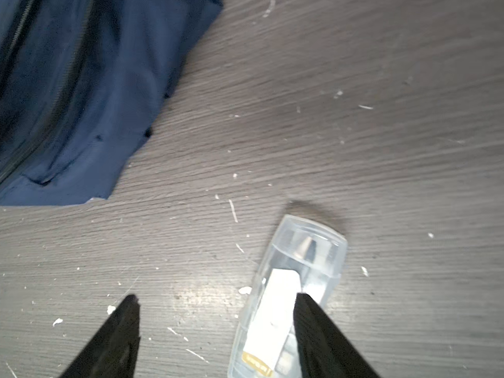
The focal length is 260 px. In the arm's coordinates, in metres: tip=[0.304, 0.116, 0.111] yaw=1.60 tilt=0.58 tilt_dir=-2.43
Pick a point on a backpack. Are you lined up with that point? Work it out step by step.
Backpack: pixel (33, 30)
Going straight down, the gripper lands at: (276, 234)
Error right in the image: about -0.136 m
Error up in the image: about 0.122 m
Image right, in the arm's axes = (cos(yaw), sin(yaw)) = (cos(1.60), sin(1.60)) = (-0.029, 1.000)
Image up, in the arm's axes = (-sin(yaw), cos(yaw)) = (-1.000, -0.029)
Move = error right * image right + error up * image up = -0.136 * (-0.029, 1.000) + 0.122 * (-1.000, -0.029) = (-0.118, -0.140) m
Goal = tip + move = (0.304, 0.116) + (-0.118, -0.140) = (0.186, -0.024) m
Distance to move = sqrt((-0.118)^2 + (-0.140)^2) = 0.183 m
Lined up (within 0.02 m)? 0.183 >= 0.02, so no
